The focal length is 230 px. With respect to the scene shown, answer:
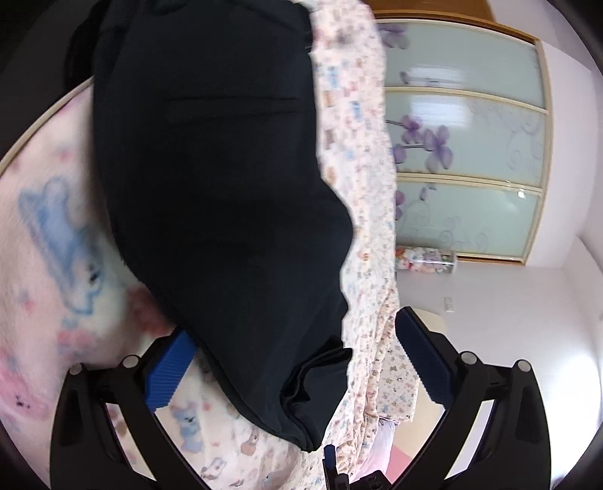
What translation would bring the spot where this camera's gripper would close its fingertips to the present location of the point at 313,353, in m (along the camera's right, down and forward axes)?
(0.018, 0.120, 0.180)

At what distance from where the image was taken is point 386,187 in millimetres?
1101

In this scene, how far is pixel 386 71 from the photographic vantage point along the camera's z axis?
156.2 centimetres

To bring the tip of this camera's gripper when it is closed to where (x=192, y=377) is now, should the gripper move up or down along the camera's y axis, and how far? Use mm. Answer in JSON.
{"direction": "down", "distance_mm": 51}

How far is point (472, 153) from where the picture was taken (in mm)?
1617

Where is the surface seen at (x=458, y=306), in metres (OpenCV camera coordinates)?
(1.450, 0.551, 1.741)

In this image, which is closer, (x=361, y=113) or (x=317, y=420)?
(x=317, y=420)

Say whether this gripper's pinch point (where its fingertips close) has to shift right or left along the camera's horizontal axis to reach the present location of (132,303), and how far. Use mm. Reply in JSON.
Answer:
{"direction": "left", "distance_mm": 83}

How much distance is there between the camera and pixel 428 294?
194.3 cm

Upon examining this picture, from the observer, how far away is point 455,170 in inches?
70.62

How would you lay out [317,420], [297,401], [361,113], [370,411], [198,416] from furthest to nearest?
[370,411]
[361,113]
[317,420]
[297,401]
[198,416]

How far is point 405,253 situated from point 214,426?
2.358 m

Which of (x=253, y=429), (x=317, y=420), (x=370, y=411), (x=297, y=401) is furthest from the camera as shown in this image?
(x=370, y=411)

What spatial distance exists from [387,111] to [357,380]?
2117 millimetres

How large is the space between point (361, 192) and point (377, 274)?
526 mm

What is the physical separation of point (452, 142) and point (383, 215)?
4.651ft

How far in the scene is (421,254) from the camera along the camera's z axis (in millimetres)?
2144

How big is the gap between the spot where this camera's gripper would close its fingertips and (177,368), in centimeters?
7.6

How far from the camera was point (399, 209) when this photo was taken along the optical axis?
2.256 metres

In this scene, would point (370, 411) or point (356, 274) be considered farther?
point (370, 411)

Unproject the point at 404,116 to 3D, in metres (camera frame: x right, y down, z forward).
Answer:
(0.947, -1.197, 1.742)

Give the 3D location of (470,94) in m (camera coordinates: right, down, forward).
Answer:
(1.526, -1.373, 1.327)

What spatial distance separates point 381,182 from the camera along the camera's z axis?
39.99 inches

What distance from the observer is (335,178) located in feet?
1.256

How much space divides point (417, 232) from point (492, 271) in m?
1.053

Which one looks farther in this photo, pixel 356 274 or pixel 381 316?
pixel 381 316

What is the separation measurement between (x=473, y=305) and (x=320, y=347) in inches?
84.16
